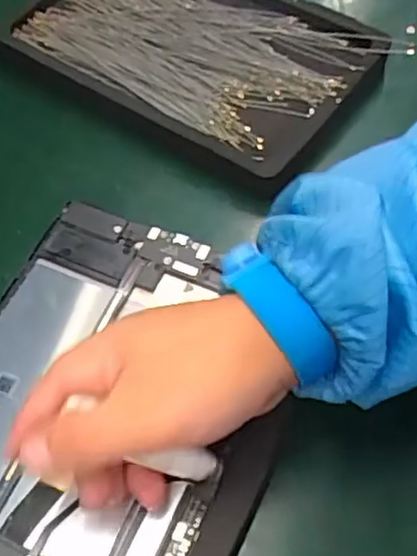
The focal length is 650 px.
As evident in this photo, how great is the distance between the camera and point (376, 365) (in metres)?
0.249

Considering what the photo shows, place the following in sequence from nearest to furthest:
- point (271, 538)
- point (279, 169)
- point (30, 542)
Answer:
point (30, 542) → point (271, 538) → point (279, 169)

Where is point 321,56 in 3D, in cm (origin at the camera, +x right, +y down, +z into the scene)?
(7.7, -15.1, 45.6)

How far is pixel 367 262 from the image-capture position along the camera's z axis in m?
0.234

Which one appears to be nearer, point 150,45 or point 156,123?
point 156,123

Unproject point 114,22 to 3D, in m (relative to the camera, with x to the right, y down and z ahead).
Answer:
(-0.071, -0.192, 0.495)

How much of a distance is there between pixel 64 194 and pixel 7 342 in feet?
0.401

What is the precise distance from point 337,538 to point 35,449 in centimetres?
17.2

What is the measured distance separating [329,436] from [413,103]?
263 millimetres

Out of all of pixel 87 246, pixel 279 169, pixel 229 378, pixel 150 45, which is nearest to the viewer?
pixel 229 378

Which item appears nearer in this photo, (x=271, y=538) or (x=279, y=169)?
(x=271, y=538)

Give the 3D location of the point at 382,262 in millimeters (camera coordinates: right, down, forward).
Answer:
(61, -5, 234)

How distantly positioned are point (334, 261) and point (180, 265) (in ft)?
0.440

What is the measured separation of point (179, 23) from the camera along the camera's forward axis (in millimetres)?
483

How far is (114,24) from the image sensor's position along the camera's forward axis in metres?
0.494

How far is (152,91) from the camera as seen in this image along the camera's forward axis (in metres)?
0.451

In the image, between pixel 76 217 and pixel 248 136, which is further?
pixel 248 136

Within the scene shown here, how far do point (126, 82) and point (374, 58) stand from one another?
16.7 cm

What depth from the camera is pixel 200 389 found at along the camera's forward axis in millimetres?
236

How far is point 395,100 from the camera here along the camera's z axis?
474 millimetres

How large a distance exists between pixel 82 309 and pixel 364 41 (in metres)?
0.268

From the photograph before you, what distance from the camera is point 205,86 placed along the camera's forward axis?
0.451m

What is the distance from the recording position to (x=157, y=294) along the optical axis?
0.352m
